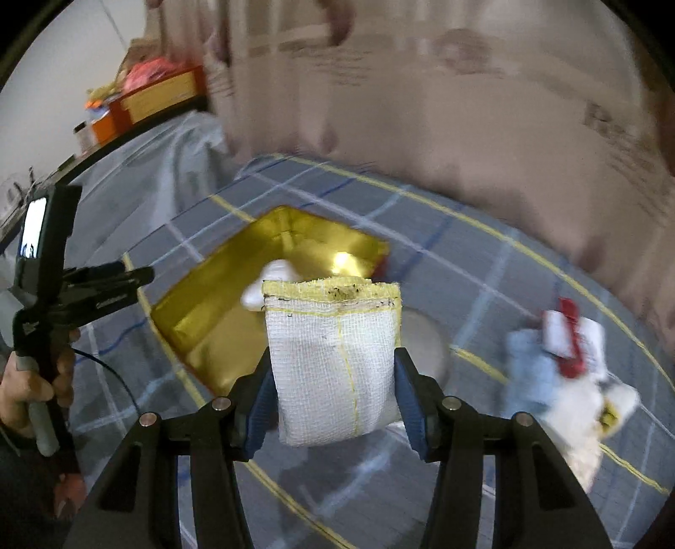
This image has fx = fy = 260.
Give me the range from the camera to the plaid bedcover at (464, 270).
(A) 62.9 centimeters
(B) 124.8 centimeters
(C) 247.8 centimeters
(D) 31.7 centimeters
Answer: D
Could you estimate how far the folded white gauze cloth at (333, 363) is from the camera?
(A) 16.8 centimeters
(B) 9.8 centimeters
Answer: B
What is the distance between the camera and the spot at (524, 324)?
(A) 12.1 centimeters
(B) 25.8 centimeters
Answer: B
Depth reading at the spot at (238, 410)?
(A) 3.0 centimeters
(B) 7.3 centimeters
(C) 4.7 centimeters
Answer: B
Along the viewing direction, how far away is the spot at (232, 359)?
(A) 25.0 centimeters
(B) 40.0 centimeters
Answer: A
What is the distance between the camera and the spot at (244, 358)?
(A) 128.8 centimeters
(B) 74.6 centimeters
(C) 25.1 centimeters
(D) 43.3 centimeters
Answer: C
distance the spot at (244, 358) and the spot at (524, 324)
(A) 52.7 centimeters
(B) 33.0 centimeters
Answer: B
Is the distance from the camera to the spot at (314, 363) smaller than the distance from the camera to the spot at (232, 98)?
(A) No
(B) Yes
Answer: B
